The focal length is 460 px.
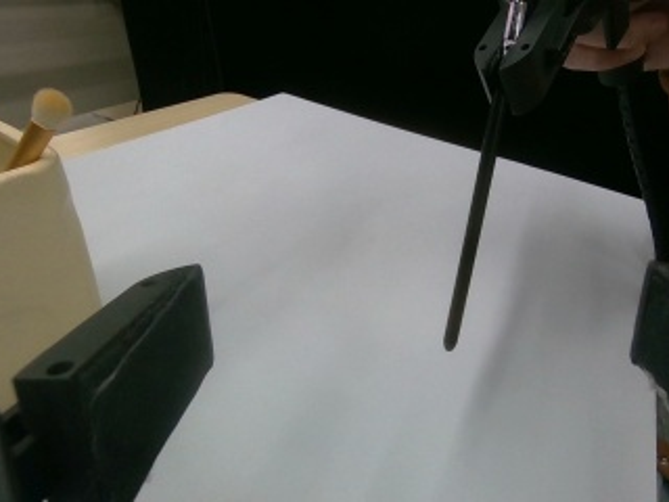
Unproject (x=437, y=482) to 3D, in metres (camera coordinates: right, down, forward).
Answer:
(0.047, 0.105, 0.201)

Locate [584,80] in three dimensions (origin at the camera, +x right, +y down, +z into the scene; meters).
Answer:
(0.497, -0.340, 0.855)

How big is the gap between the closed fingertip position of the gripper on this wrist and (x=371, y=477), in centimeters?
13.0

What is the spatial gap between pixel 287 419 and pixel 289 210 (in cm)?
20.2

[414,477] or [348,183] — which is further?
[348,183]

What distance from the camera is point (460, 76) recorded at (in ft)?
3.22

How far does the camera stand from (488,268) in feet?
1.12

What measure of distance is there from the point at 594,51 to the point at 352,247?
0.665 feet

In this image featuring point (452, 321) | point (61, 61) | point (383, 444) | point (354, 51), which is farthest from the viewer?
point (61, 61)

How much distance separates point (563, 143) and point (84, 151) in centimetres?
87.5

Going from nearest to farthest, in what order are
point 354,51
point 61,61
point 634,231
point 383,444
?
point 383,444 → point 634,231 → point 354,51 → point 61,61

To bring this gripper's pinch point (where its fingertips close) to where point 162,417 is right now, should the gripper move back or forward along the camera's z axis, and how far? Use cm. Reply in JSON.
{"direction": "back", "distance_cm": 4.2}

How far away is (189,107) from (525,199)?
0.45 meters

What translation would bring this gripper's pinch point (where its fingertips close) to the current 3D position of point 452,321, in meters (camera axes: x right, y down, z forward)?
(0.030, 0.022, 0.076)

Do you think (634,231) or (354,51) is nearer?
(634,231)

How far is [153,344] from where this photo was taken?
0.224 feet

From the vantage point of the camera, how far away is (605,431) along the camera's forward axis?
228 mm

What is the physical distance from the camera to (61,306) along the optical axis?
0.697 ft

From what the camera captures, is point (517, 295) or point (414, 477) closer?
point (414, 477)

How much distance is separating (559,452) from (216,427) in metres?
0.17

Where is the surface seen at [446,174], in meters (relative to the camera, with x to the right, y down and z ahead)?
(0.120, -0.082, 0.477)

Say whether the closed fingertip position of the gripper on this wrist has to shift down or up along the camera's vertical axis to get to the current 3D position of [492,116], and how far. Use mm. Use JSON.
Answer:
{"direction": "up", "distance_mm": 59}

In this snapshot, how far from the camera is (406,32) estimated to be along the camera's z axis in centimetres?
101.3

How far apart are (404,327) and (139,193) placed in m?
0.25

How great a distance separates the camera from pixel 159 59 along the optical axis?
1.33 m

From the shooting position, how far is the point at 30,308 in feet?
0.66

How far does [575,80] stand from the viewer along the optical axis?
864 millimetres
